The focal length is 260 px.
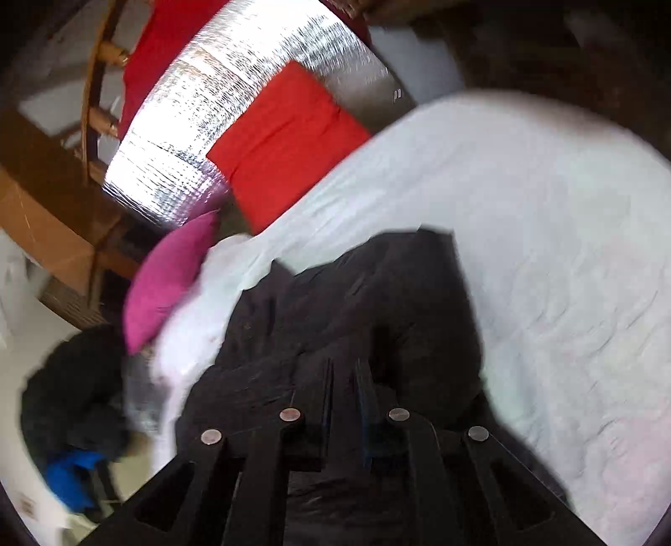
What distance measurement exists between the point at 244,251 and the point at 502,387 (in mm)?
551

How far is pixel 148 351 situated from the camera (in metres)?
0.617

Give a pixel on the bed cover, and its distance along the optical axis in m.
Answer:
[545, 251], 0.146 m

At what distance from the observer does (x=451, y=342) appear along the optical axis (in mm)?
137

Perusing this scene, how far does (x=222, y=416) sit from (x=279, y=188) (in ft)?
1.709

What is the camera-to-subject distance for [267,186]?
60.1 centimetres

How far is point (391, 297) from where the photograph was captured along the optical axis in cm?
17.9

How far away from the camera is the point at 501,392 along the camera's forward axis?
126 millimetres

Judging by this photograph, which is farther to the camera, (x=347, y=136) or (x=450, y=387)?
(x=347, y=136)

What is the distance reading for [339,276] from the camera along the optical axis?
25.0 centimetres

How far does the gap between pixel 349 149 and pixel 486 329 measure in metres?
0.517

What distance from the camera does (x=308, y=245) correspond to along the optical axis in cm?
37.3

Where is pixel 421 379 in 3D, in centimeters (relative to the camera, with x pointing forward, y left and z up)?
(13.4, -4.6, -4.8)

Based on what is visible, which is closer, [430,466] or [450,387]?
[430,466]

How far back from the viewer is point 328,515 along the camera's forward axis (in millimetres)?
129

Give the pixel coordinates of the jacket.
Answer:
[357,303]

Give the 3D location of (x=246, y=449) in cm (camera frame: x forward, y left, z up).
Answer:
(6.6, 2.9, -4.9)

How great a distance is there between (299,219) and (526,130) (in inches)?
15.51
